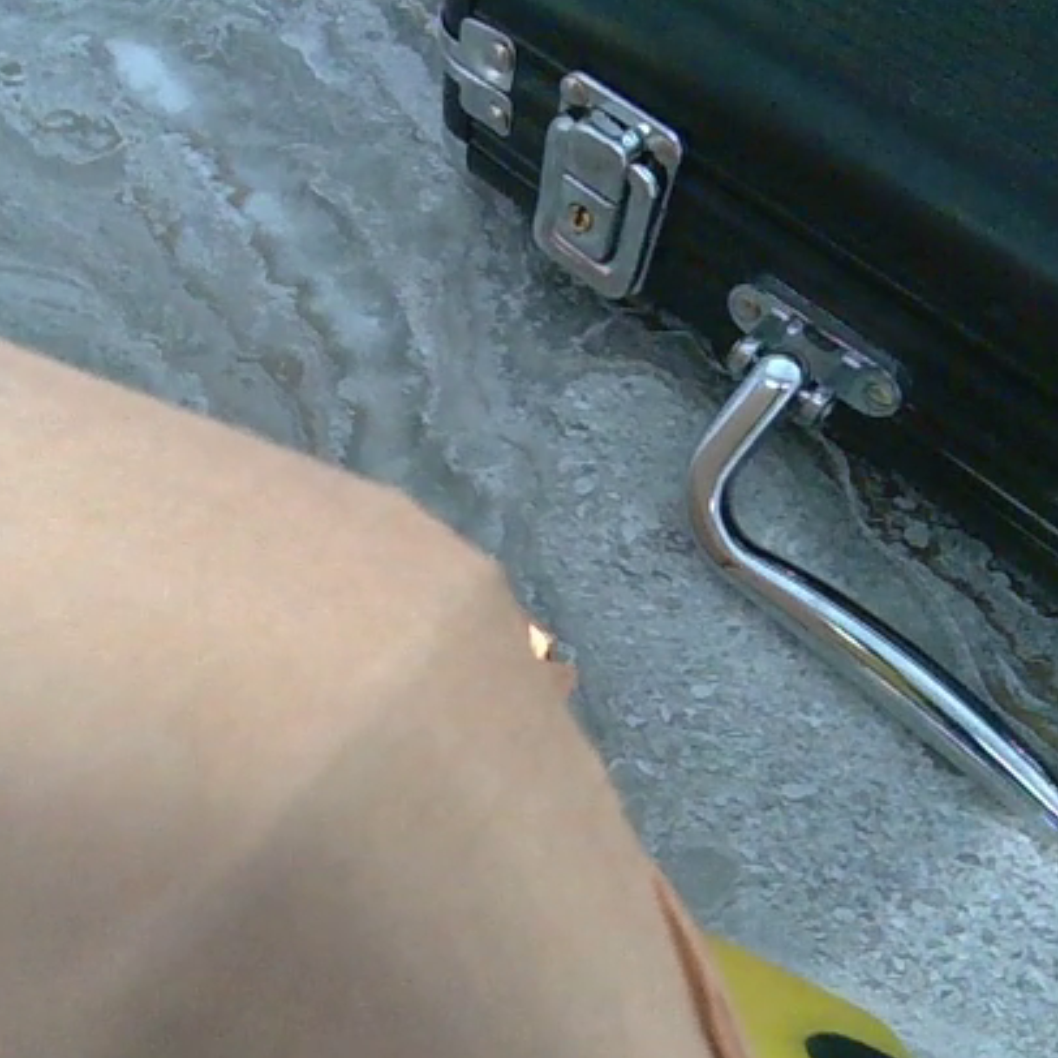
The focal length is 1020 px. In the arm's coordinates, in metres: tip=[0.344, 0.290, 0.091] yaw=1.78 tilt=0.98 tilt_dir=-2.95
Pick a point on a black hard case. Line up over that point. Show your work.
Black hard case: pixel (1009, 142)
Where the gripper would land: (480, 1012)
Error right in the picture ~ 0.083 m
Error up in the picture ~ 0.113 m
Picture right, in the arm's axes = (cos(yaw), sin(yaw)) = (cos(1.78), sin(1.78)) = (-0.208, 0.978)
Picture up, in the arm's axes = (-sin(yaw), cos(yaw)) = (-0.978, -0.208)
Move = error right * picture right + error up * picture up = 0.083 * (-0.208, 0.978) + 0.113 * (-0.978, -0.208) = (-0.128, 0.058) m
Target = tip + move = (0.344, 0.290) + (-0.128, 0.058) = (0.216, 0.348) m
Distance to move = sqrt((-0.128)**2 + 0.058**2) = 0.141 m
Lined up already (within 0.02 m)? 0.141 >= 0.02, so no
